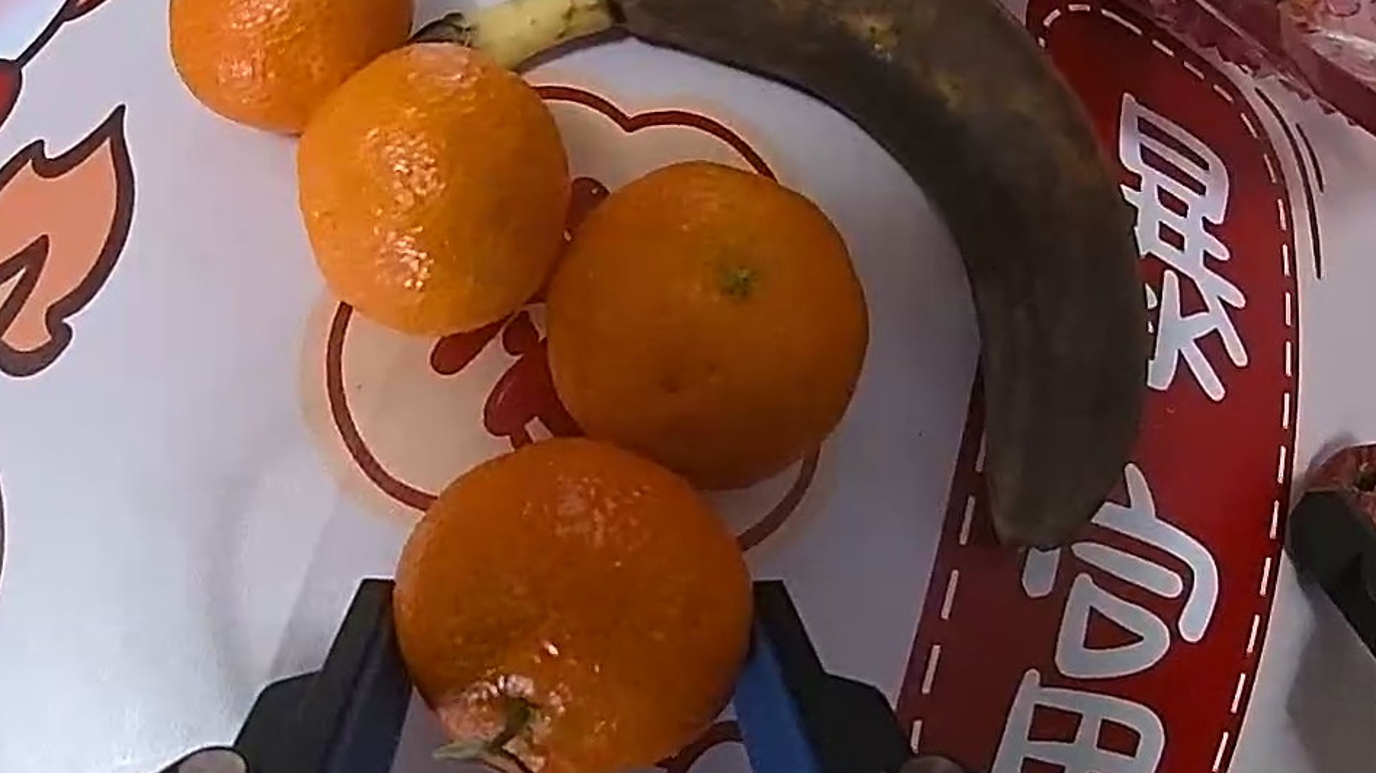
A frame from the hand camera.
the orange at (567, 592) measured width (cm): 4.1
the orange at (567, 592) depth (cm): 9.4
